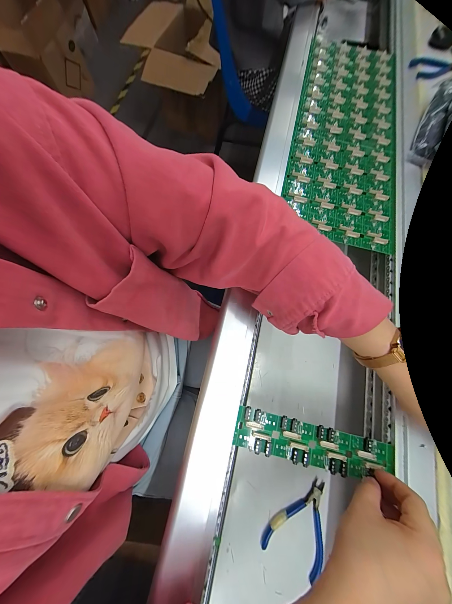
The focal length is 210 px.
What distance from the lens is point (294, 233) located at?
0.178 metres

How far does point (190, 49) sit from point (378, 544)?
1.798 m

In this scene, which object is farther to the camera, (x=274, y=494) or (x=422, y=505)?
(x=274, y=494)

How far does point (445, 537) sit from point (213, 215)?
1.288 feet

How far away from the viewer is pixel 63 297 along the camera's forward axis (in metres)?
0.148

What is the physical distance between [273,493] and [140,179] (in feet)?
1.424

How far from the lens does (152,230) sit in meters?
0.150

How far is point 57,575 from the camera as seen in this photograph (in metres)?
0.173

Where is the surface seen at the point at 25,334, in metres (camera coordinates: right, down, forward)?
(-0.140, 0.022, 0.147)

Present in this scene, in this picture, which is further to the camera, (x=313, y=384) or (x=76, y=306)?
(x=313, y=384)

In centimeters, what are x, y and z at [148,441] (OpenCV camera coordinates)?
(-13.2, 23.6, 35.7)

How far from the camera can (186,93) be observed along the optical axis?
108.0 cm

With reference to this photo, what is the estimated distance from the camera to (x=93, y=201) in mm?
130

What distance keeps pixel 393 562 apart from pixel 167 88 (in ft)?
5.446

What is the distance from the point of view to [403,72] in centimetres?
45.0

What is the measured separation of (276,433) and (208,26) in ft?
5.233

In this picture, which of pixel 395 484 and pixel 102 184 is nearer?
pixel 102 184

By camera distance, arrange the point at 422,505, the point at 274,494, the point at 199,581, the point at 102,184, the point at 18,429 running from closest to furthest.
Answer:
the point at 102,184, the point at 18,429, the point at 422,505, the point at 199,581, the point at 274,494

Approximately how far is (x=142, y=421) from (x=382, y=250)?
0.424 metres

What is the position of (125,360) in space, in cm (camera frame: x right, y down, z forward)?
(-10.2, 6.0, 21.3)

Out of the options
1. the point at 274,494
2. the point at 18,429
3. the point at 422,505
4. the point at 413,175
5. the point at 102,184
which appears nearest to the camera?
the point at 102,184

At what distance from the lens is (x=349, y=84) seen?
0.422m

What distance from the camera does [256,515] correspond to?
31.1cm
